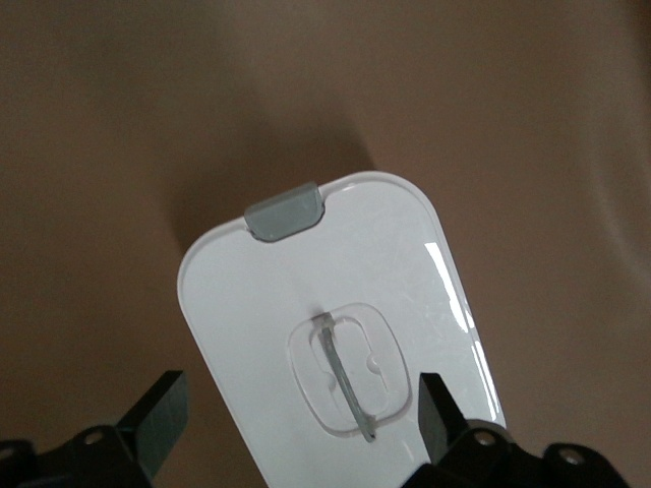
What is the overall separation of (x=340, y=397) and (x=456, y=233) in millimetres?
239

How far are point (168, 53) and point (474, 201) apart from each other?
0.389 m

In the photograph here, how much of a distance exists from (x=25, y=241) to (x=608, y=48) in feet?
2.380

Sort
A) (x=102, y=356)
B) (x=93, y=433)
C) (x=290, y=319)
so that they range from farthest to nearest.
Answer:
(x=102, y=356) → (x=290, y=319) → (x=93, y=433)

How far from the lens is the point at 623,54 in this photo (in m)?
0.454

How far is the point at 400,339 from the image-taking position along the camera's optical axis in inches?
13.81

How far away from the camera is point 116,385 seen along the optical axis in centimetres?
50.7

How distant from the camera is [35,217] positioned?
0.467 metres

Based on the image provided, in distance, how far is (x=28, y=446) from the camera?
0.101 m

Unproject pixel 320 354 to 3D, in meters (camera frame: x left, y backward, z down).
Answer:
(0.007, -0.353, 0.095)

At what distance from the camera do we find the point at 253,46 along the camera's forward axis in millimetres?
432

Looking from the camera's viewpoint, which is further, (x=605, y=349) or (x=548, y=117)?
(x=605, y=349)

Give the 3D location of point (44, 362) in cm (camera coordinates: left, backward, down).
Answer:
(36.4, -50.0, 14.6)

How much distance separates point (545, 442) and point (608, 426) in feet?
0.282

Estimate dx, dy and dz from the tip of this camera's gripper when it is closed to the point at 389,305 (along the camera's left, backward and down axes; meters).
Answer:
(-0.063, -0.180, -0.012)

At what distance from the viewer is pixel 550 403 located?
516 millimetres

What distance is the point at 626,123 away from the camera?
1.536 ft

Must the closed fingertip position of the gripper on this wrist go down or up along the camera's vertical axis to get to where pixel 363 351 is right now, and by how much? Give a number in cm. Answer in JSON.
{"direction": "down", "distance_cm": 3.0}

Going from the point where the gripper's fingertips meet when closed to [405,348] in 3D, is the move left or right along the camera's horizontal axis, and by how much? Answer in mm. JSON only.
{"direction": "right", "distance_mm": 79}

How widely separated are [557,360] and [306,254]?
1.272 feet

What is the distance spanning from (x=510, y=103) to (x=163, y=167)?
16.07 inches

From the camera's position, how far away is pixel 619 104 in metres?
0.463

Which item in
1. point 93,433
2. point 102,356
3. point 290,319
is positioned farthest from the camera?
point 102,356

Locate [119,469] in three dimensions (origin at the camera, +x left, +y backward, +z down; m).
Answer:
(0.047, -0.087, 0.049)

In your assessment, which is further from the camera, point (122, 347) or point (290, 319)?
point (122, 347)

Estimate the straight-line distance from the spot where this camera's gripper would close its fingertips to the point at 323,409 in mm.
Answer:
216

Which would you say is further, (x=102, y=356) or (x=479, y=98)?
(x=102, y=356)
